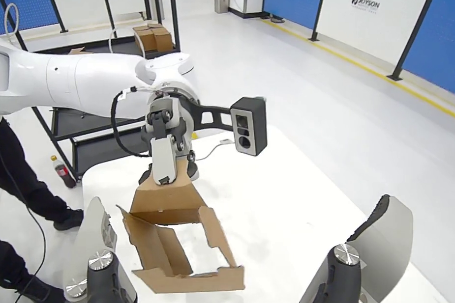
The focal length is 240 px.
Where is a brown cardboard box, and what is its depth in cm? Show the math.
Position in the image: (172, 204)
Edge pixels: (140, 260), (218, 220)
Apparent span = sqrt((218 - 140)**2 + (260 - 220)**2) = 88 px
Actual span ~ 7.9 cm
Distance = focal length * actual span / apparent span = 240 * 7.9 / 88 = 21.5 cm
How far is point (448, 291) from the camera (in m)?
1.066
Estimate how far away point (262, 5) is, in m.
3.787
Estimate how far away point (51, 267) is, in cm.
109.9
